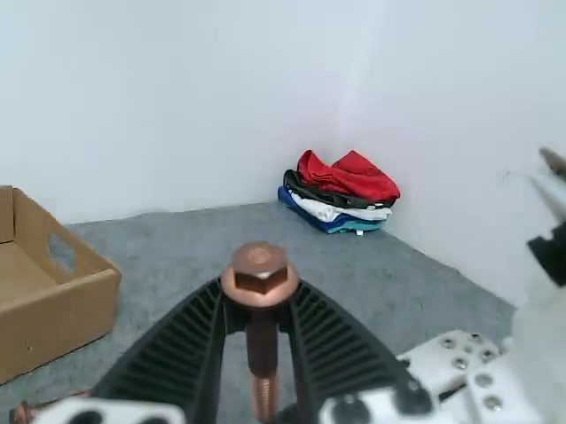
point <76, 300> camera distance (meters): 0.308
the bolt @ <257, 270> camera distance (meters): 0.113
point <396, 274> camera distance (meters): 0.616
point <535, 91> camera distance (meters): 0.572
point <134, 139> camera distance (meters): 0.520
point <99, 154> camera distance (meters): 0.498
